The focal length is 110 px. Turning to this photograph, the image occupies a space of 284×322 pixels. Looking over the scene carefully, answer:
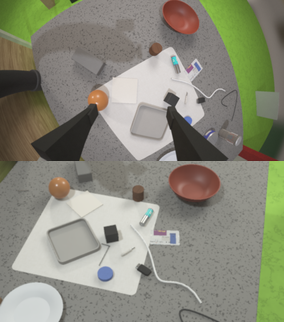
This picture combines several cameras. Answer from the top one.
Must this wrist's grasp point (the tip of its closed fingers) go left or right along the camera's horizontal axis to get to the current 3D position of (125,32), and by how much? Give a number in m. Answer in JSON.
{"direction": "left", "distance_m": 0.047}

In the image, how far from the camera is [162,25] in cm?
39.0

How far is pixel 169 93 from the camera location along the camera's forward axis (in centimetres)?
36.6

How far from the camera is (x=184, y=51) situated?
0.402 m

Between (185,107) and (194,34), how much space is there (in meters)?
0.316

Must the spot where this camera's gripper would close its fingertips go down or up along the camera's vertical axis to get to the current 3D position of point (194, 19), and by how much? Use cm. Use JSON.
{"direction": "up", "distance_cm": 29.3}

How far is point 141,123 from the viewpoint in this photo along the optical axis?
1.207ft

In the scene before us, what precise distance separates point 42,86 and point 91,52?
0.847 ft

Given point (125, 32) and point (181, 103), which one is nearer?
point (125, 32)

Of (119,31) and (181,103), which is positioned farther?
(181,103)

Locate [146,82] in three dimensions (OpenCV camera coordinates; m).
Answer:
(0.016, 0.009, 0.376)

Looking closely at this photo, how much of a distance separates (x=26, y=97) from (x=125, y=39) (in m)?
0.475

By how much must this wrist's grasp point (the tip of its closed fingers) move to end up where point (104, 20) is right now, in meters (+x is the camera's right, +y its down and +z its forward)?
(-0.130, -0.262, 0.240)

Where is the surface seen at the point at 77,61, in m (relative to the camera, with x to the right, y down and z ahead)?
(-0.206, -0.062, 0.306)

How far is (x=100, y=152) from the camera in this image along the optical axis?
34.4 cm

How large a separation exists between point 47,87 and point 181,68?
53.4 centimetres

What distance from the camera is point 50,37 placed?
12.42 inches

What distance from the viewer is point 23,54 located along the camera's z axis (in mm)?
297

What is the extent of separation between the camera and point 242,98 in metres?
1.379

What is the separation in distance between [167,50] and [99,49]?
24.5cm

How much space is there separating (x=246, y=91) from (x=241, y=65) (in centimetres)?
52.1

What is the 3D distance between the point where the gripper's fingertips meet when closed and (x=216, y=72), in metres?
0.485

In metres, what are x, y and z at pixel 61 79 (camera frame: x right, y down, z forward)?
(-0.297, -0.004, 0.326)

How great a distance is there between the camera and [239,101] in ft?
1.532
